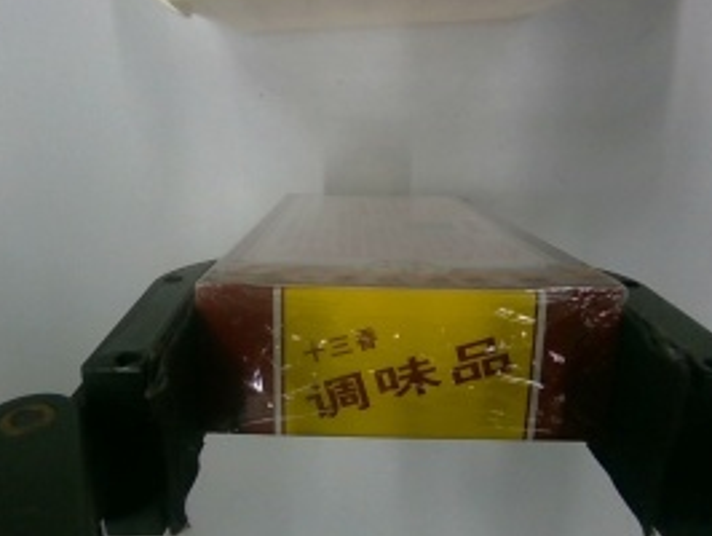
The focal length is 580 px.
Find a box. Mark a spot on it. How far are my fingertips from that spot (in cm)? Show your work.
Where the fingertips would meet: pixel (379, 312), depth ≈ 11.2 cm
Box: pixel (408, 325), depth ≈ 7.0 cm
Ahead = object depth − fingertip depth = 7.0 − 11.2 = -4.2 cm
Right of the fingertips ≈ 0.0 cm
Down from the fingertips ≈ -0.1 cm
Distance = √(ahead² + right² + down²) = √((-4.2)² + 0.0² + (-0.1)²) = 4.2 cm
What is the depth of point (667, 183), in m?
0.22
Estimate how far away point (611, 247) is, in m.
0.23
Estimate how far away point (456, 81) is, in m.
0.22
